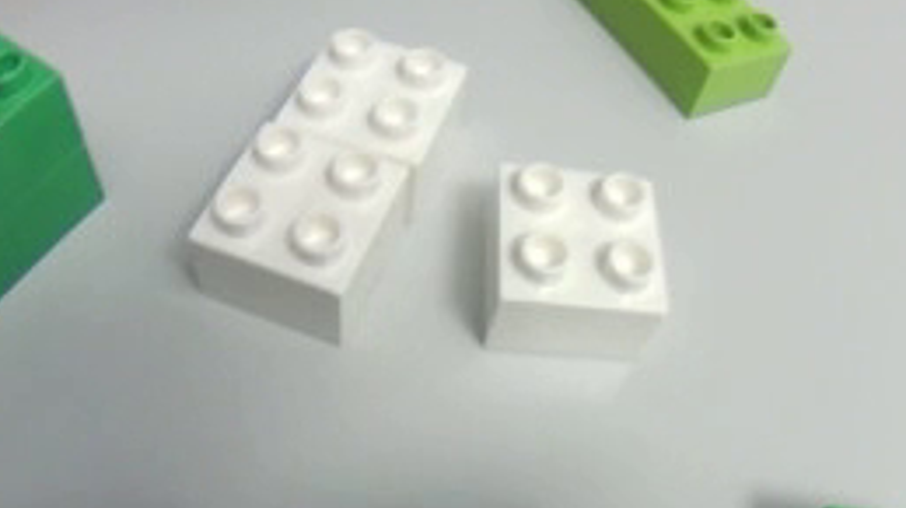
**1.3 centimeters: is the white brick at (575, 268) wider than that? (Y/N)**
Y.

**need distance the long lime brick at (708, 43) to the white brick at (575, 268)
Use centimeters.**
Somewhere around 8.0 centimeters.

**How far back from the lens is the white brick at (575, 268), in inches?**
Roughly 5.6 inches from the viewpoint.

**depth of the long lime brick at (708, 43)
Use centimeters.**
Approximately 17.7 centimeters.

